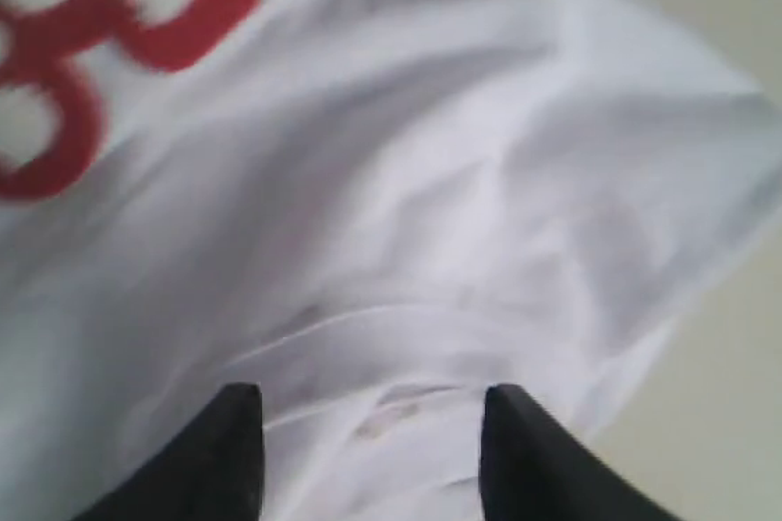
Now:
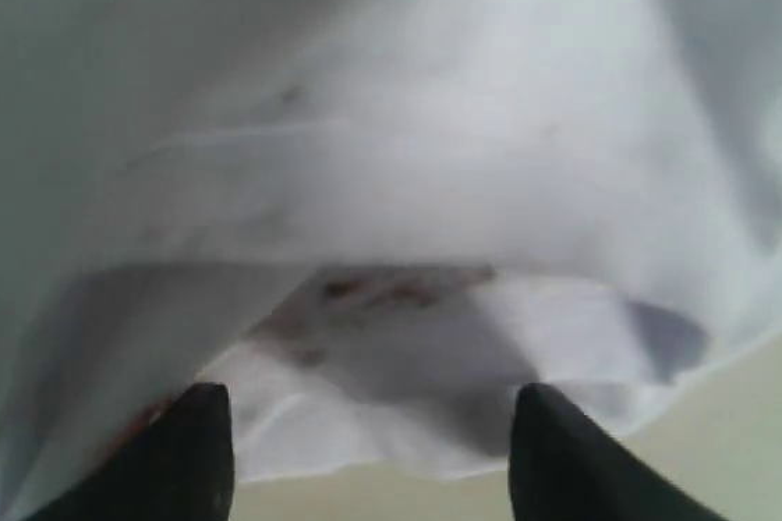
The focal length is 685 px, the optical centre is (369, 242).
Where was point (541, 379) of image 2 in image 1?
on the gripper
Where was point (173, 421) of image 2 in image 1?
on the gripper
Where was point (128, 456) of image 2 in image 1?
on the gripper
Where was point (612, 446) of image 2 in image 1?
on the gripper
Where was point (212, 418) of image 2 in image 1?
on the gripper
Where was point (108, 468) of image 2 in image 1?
on the gripper
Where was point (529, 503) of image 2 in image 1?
on the gripper
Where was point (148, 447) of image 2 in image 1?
on the gripper
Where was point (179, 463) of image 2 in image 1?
on the gripper
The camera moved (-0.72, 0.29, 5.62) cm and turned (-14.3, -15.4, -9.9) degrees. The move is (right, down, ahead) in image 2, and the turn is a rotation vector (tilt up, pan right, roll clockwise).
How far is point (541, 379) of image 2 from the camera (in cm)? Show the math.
Match in image 1: it moves with the camera, so can't triangulate
Estimated depth ≈ 12.1 cm
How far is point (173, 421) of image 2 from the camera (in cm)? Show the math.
Match in image 1: it moves with the camera, so can't triangulate
Estimated depth ≈ 9.9 cm
